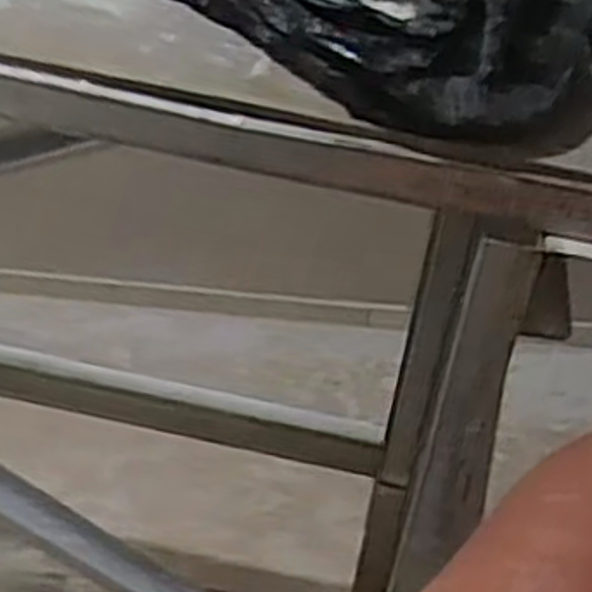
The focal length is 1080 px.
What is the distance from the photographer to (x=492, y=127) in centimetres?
65.3

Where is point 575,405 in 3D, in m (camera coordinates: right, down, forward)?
(0.517, 0.205, 2.064)

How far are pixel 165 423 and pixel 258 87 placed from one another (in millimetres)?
776

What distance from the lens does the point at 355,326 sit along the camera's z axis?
2.166 m

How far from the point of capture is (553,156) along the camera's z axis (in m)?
0.668

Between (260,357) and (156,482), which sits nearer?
(156,482)

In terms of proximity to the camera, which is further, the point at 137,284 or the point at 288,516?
the point at 137,284

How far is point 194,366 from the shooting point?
2049mm

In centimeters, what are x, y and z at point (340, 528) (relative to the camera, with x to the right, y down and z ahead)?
(7.1, 38.0, 177.7)

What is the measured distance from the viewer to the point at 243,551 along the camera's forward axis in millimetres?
1725

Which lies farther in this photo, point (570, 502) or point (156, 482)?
point (156, 482)

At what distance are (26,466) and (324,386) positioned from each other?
579 mm

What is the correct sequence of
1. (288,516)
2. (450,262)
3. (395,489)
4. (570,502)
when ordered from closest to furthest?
(570,502), (450,262), (395,489), (288,516)

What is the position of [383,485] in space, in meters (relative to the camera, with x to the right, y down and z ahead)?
(0.099, 0.217, 1.252)

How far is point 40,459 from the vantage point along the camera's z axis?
174.6 cm

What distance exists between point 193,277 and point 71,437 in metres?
0.451

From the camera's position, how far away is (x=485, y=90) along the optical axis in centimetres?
64.7

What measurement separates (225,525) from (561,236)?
1231mm

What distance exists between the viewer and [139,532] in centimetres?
179.5

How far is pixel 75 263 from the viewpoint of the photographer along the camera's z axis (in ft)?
6.720

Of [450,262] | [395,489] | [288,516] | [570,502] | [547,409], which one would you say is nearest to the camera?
[570,502]

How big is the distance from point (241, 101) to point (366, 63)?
3.06 inches

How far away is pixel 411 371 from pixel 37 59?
1.939 feet
